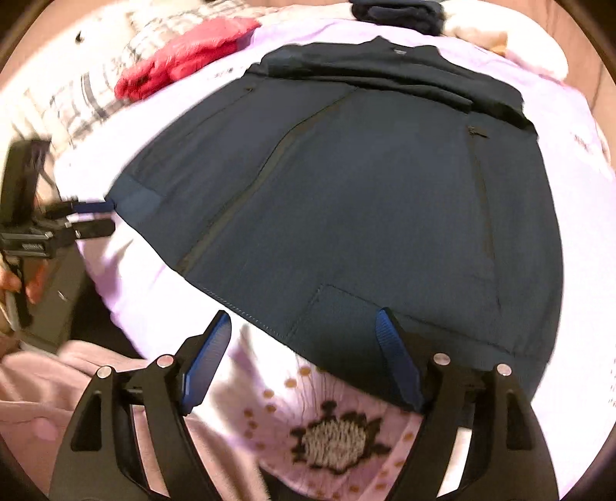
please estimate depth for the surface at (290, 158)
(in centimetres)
19.0 centimetres

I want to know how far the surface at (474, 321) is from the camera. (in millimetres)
104 millimetres

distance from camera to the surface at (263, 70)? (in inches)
13.9 inches

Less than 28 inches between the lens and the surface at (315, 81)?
yes

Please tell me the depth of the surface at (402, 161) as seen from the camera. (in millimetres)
173 millimetres

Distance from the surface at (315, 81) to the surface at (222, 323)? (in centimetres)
36.3 centimetres

